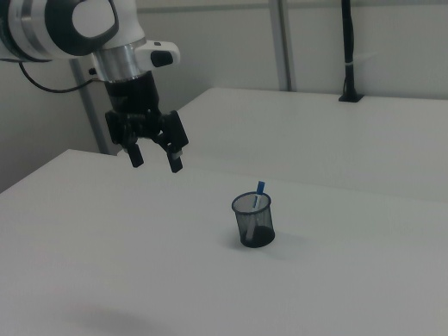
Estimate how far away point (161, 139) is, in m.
0.85
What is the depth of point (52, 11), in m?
0.66
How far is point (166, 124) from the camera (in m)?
0.82
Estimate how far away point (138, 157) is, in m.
0.93
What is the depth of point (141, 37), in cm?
79.7
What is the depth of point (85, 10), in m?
0.68
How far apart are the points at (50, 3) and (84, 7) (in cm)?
4.0
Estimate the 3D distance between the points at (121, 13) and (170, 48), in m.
0.09
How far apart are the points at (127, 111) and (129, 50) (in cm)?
9.6
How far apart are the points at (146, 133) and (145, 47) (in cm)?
13.7
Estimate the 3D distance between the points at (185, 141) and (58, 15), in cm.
26.9
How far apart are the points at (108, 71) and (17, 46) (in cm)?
12.4
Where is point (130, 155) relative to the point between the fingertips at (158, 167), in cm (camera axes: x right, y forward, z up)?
-4.9, 0.3, 2.1
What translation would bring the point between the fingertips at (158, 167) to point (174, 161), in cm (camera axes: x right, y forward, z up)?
3.6, -4.1, 0.7
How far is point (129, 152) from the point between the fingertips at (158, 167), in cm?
5.6
